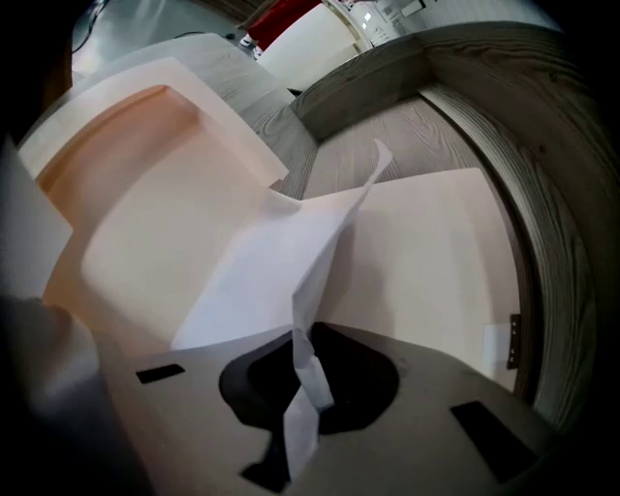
Operator: I'd like the distance from the camera to point 367,248.
Robot: 13.9 cm
Operator: Depth of point 387,237 from the viewer?
Robot: 13.5 cm
Operator: Quick one: depth of point 387,232?
Robot: 13.6 cm
Operator: How far is point 286,119 from where the picture was taken?
Robot: 25.0 cm
Operator: Who is nearer to the camera, point 418,189 or point 302,162?
Robot: point 418,189
Operator: Tell me the distance from the viewpoint to point 414,322.
Robot: 10.4 cm
